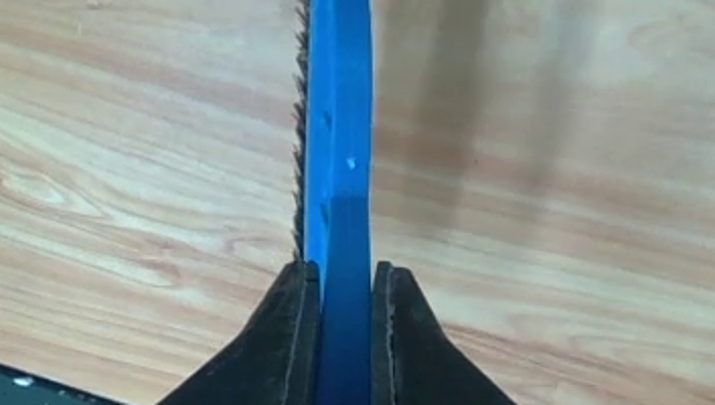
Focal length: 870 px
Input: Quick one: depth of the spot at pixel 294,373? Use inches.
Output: Depth: 3.8 in.
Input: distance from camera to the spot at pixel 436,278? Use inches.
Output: Estimated at 11.6 in.
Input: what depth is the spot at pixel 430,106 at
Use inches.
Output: 11.0 in.
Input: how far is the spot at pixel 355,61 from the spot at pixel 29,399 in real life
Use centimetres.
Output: They're about 24.8 cm apart.
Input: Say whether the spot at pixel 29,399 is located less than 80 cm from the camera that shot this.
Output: yes
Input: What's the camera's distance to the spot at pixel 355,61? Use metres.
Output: It's about 0.148 m away.
